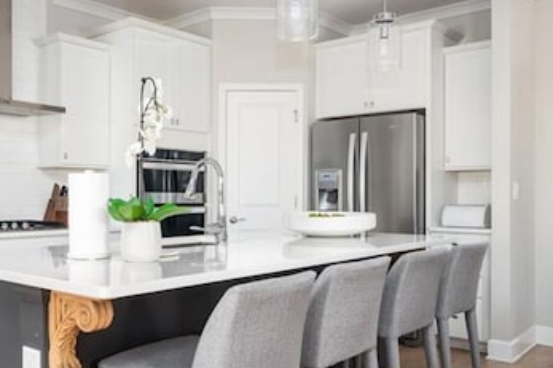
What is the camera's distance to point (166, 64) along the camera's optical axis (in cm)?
483

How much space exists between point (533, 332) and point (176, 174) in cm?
302

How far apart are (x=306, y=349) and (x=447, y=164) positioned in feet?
10.7

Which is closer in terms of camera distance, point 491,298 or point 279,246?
point 279,246

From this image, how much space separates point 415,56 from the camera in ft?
16.4

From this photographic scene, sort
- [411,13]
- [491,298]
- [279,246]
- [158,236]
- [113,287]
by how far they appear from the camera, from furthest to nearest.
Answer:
[411,13], [491,298], [279,246], [158,236], [113,287]

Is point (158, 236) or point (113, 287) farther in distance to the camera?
point (158, 236)

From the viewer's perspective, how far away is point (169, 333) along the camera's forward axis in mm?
2226

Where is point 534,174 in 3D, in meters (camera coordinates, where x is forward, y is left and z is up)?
(5.01, -1.96, 0.07)

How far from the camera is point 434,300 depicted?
2743 millimetres

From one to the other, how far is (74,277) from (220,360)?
17.5 inches

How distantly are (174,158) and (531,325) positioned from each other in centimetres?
304

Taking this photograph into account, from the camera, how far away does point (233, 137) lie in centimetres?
527

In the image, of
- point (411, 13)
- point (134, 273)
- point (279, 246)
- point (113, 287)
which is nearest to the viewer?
point (113, 287)

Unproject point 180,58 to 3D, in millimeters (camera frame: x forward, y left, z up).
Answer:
(4976, 784, 1024)

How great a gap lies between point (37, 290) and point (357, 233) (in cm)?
193

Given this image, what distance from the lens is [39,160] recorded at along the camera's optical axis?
4554 millimetres

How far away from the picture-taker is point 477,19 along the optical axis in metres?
5.35

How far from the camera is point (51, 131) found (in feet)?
14.5

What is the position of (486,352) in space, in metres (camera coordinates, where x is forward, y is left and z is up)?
(4.60, -1.49, -1.21)

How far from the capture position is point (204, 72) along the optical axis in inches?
205

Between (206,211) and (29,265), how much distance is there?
3329mm
